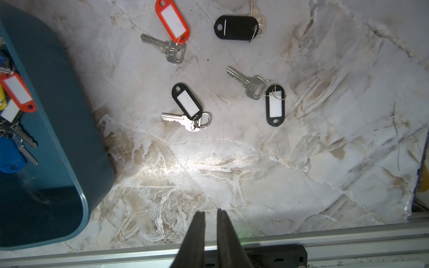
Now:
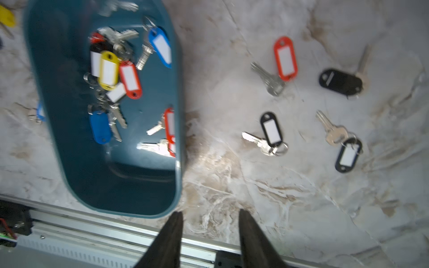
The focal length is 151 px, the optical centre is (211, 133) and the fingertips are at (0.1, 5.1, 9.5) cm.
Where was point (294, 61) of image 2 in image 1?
[182, 19]
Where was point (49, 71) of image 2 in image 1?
out of view
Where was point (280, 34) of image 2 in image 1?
out of view
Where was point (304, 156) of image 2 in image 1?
[232, 120]
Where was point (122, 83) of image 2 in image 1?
[11, 98]
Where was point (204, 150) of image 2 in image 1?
[129, 146]
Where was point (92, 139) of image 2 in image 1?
out of view
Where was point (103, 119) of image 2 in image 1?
[6, 145]
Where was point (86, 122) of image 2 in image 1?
out of view
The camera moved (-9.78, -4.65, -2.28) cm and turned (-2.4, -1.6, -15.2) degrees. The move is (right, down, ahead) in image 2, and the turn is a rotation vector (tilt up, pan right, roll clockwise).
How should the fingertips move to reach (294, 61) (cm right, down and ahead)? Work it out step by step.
Same point in image 1: (182, 19)
Lens distortion: small
Without the rotation = (182, 19) rotated by (2.4, 1.6, 15.2) degrees = (218, 6)
Shift in x = 218 - 294 = -76 px
Pixels from centre = 218 - 211 = 7 px
Depth = (focal length * move right - pixels from centre * move ahead) / shift = (151 * (-9.78) - 7 * (-2.28)) / (-76) = (-1476.78 - (-15.96)) / (-76) = -1460.82 / (-76) = 19.2 cm
Right of the camera ≈ 10.6 cm
Down from the camera ≈ -8.6 cm
From the fingertips = (right, down, depth) - fingertips = (10.6, -8.6, 19.2) - (0.1, 5.1, 9.5) = (10.5, -13.7, 9.7) cm
Between the fingers? no
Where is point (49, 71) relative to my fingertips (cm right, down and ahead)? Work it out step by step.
Same point in image 1: out of view, so can't triangulate
Estimated depth ≈ 17.3 cm
Right of the camera ≈ -18.7 cm
Down from the camera ≈ -6.6 cm
From the fingertips = (right, down, depth) - fingertips = (-18.7, -6.6, 17.3) - (0.1, 5.1, 9.5) = (-18.8, -11.7, 7.8) cm
Between the fingers? no
